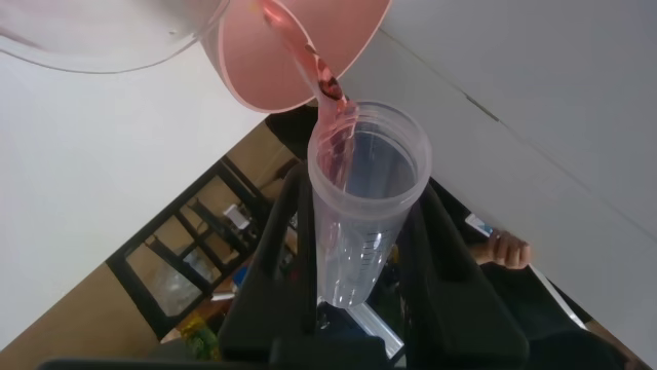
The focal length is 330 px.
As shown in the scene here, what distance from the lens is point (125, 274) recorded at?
864 millimetres

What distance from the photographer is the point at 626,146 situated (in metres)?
0.27

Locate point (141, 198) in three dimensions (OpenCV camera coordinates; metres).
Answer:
(-0.178, 0.010, 0.319)

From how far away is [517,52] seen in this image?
0.28 metres

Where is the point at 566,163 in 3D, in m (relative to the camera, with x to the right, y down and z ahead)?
(0.243, -0.025, 0.334)

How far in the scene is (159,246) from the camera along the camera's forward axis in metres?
0.92

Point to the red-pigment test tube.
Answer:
(359, 216)

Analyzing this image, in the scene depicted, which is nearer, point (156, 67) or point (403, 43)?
point (156, 67)

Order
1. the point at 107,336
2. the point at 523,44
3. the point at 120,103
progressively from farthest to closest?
the point at 107,336, the point at 523,44, the point at 120,103

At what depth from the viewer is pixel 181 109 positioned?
276 millimetres

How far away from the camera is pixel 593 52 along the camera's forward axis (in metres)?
0.23

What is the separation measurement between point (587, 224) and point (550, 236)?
4.9 centimetres

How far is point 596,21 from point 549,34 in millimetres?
33

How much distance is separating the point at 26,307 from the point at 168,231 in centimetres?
68.9

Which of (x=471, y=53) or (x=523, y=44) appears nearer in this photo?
(x=523, y=44)

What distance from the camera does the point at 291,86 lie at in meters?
0.26

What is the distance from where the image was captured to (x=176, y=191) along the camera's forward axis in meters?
0.35

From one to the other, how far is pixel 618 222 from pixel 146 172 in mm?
459
